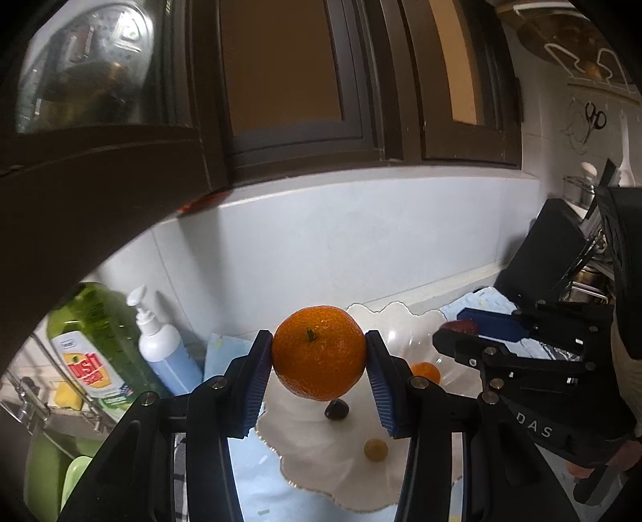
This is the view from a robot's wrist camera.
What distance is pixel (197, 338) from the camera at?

around 32.6 cm

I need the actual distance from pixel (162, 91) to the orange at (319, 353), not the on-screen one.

around 26.5 cm

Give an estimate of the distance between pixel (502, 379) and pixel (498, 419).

around 4.4 cm

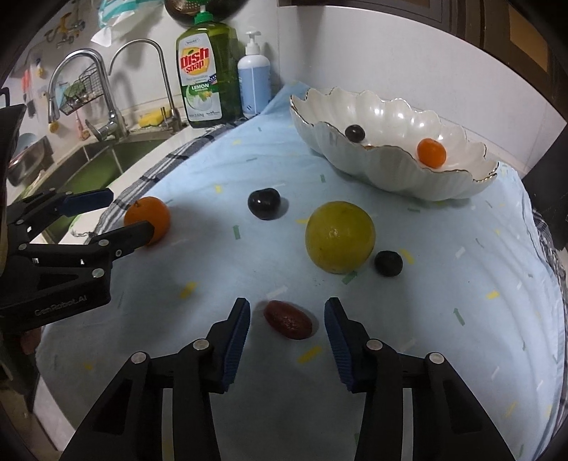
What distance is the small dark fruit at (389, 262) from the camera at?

around 14.6 cm

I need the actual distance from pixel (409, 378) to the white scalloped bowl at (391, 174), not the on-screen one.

around 15.5 cm

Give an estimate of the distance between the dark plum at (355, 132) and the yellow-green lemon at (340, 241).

around 21.6 cm

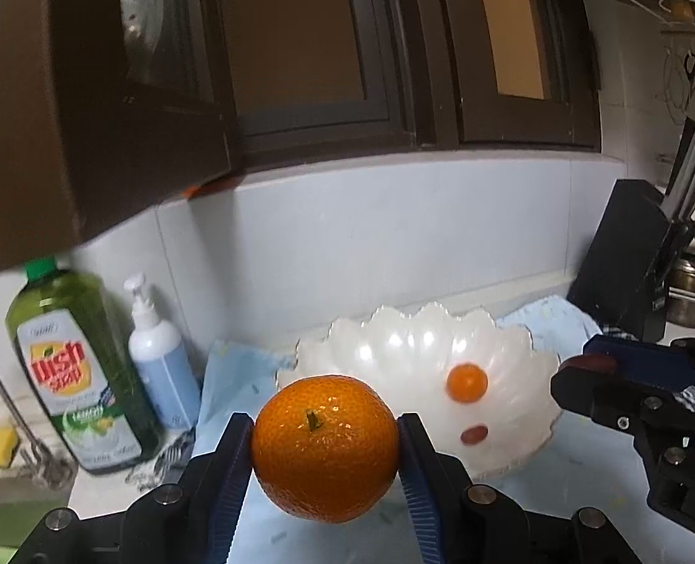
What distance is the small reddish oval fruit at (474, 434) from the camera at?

around 32.6 cm

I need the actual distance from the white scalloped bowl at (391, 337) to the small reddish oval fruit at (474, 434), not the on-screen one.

around 17.1 cm

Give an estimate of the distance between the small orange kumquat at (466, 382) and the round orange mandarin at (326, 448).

around 32.0 cm

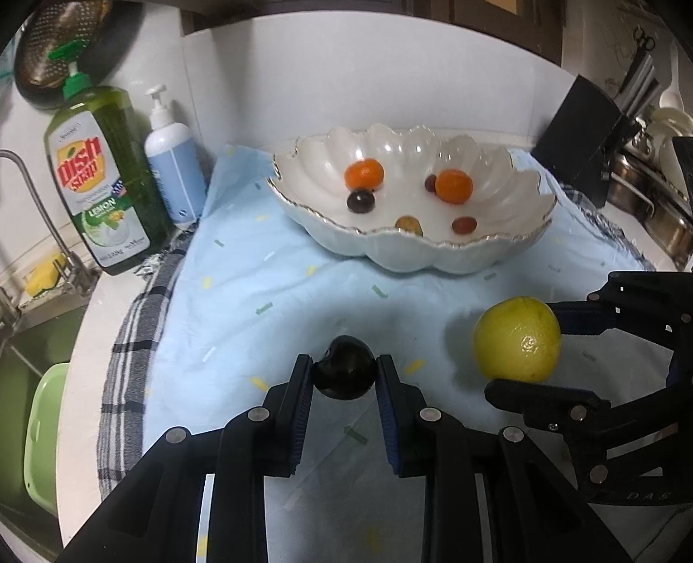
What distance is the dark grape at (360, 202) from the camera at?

around 27.5 cm

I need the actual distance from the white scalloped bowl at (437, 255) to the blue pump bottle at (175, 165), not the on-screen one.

around 27.9 cm

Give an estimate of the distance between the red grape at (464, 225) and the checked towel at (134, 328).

around 32.0 cm

